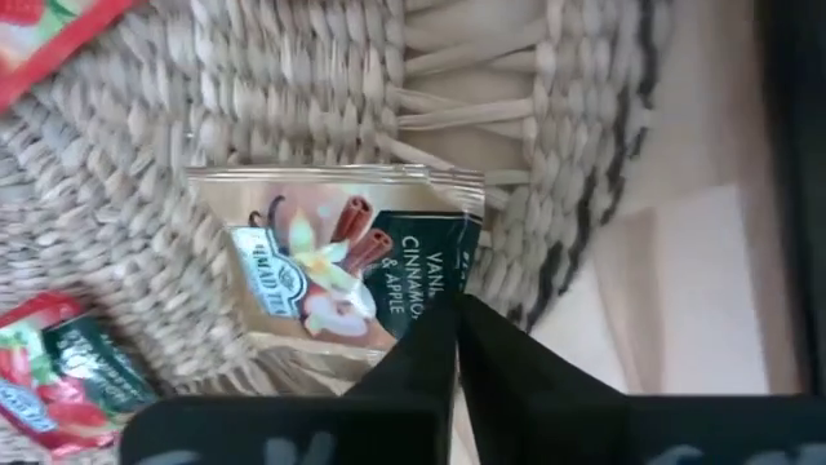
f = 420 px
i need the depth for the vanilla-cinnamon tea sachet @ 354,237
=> 10.9 centimetres
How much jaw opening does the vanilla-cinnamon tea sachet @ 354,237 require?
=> 6.8 centimetres
